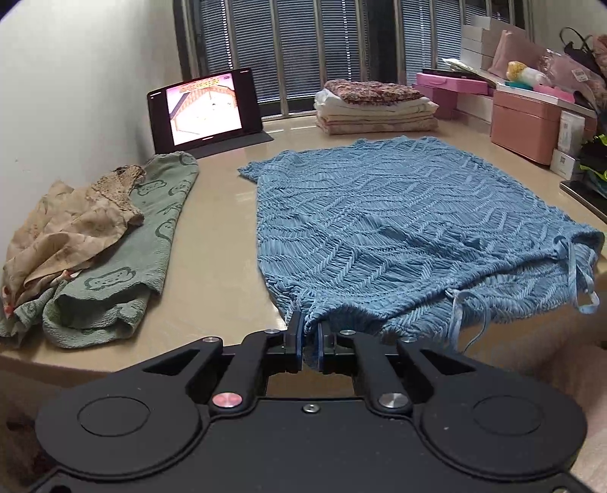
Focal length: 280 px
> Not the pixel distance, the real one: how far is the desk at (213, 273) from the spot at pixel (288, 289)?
The distance is about 8.2 cm.
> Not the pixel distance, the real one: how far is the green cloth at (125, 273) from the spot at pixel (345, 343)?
The distance is about 24.2 cm.
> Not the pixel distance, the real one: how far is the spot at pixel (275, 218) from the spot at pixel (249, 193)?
The distance is about 10.2 cm.
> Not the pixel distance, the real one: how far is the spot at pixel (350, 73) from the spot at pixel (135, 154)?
The distance is about 70.9 cm.
